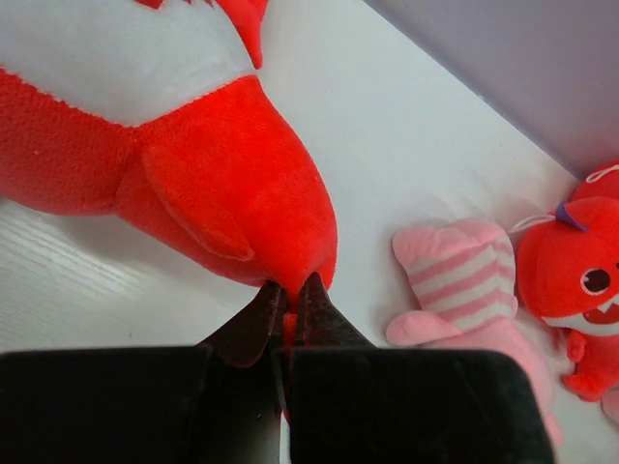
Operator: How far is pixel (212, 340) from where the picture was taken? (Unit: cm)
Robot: 8.3
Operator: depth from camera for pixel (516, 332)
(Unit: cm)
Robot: 28.0
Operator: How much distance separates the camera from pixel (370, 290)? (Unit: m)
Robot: 0.320
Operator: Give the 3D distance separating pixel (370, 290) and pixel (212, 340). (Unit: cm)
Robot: 24.9
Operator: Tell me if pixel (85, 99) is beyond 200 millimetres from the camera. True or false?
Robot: False.
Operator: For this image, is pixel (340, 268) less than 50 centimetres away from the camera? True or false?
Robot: True.
